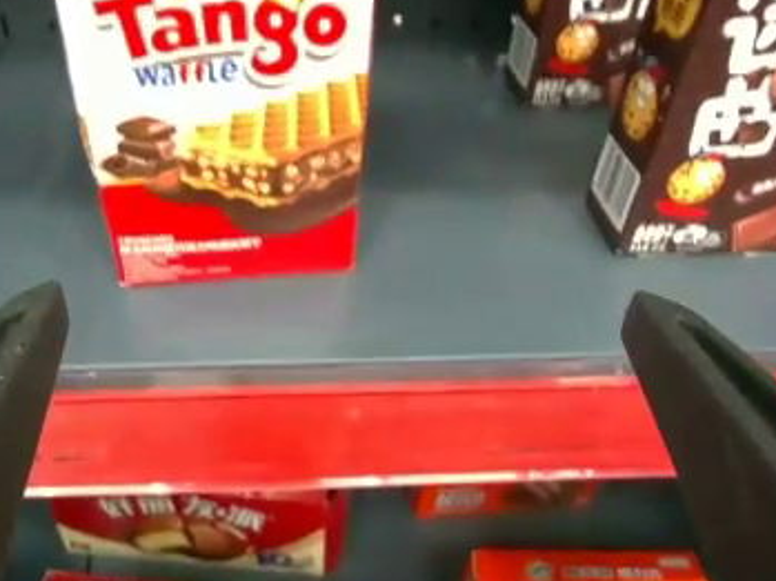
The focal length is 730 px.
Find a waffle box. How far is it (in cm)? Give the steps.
Position in the image: (216, 18)
Endpoints: (76, 107), (365, 107)
Span in pixels = 365 - 76 = 289 px
Physical span ~ 9.4 cm
Distance = focal length * physical span / span in pixels = 730 * 9.4 / 289 = 23.7 cm
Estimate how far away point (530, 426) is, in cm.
25.3
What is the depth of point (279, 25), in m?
0.221
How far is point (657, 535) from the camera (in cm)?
61.5
